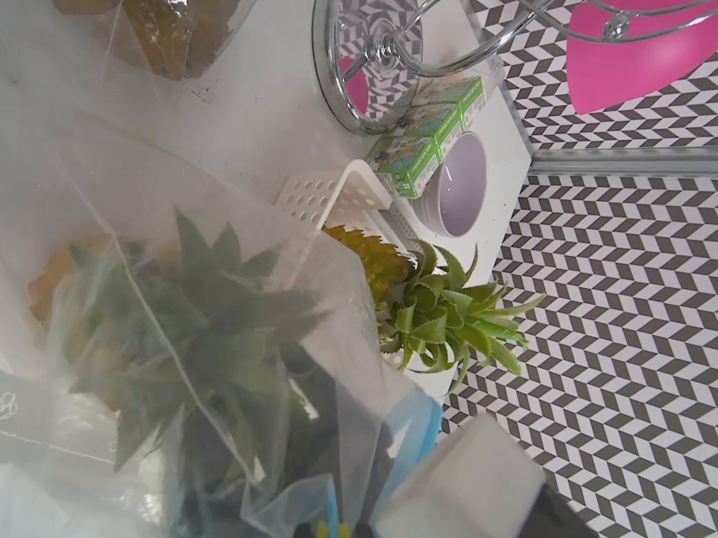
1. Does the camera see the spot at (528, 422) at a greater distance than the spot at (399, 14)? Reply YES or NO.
YES
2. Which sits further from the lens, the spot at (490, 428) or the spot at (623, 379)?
the spot at (623, 379)
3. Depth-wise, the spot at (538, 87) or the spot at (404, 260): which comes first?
the spot at (404, 260)
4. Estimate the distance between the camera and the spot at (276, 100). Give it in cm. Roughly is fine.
37 cm
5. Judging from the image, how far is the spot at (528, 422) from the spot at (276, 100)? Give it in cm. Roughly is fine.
66 cm
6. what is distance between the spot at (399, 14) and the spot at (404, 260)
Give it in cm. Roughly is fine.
26 cm
